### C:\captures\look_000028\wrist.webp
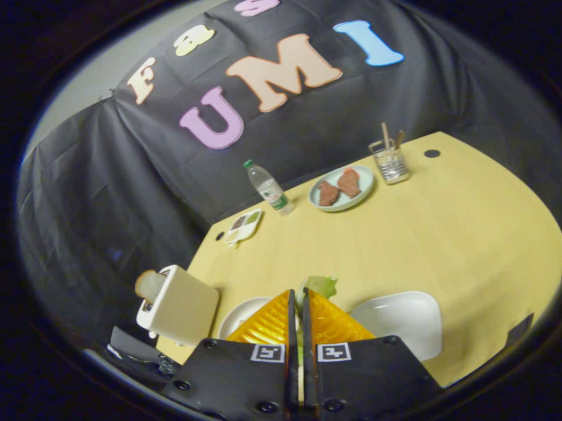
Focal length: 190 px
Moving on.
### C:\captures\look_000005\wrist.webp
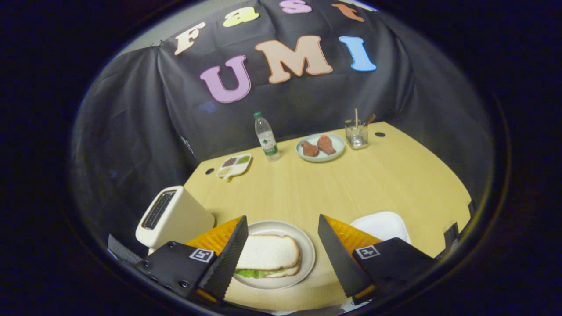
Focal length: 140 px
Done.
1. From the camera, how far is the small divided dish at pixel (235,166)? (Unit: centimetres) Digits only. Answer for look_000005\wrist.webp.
65.6
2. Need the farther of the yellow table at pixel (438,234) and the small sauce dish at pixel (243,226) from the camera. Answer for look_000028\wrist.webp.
small sauce dish
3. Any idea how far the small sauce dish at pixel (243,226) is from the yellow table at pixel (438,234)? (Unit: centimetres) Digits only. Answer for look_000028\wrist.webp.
65.2
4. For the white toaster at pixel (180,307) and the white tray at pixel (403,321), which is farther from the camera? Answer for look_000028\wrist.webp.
white toaster
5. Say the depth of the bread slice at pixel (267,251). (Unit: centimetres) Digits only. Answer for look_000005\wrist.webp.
24.9
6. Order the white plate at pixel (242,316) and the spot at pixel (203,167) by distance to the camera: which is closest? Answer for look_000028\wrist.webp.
white plate at pixel (242,316)
